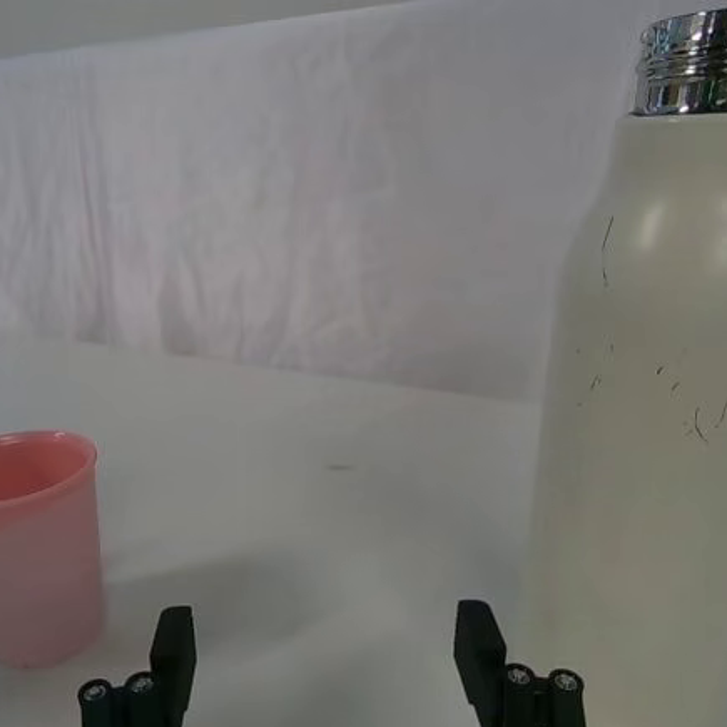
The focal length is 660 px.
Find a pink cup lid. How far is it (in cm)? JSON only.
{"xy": [17, 543], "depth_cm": 24.9}
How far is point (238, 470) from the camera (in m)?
0.44
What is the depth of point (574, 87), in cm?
49.0
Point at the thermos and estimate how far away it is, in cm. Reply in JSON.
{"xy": [686, 403], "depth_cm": 16.2}
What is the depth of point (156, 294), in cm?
75.0
